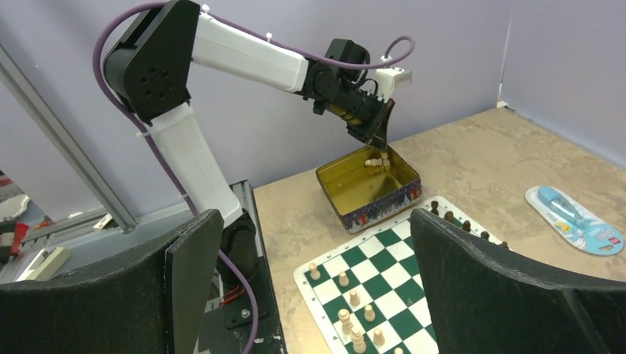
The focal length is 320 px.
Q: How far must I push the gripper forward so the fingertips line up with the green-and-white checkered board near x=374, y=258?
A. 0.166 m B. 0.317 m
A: A
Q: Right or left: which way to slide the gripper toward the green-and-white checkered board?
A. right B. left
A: A
